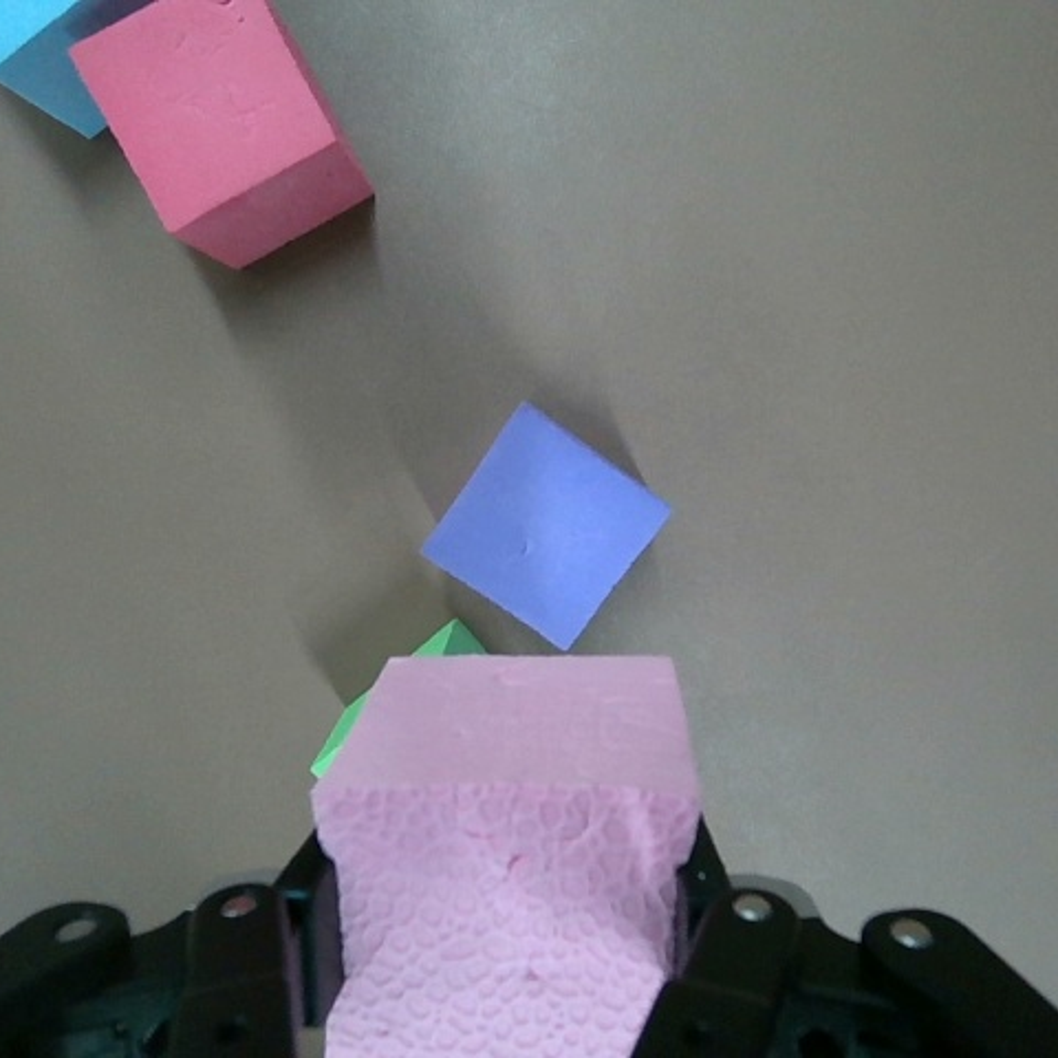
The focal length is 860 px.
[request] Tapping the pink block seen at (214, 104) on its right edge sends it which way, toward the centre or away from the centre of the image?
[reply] away from the centre
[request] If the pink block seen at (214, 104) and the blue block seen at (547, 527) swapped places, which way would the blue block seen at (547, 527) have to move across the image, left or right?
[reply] left
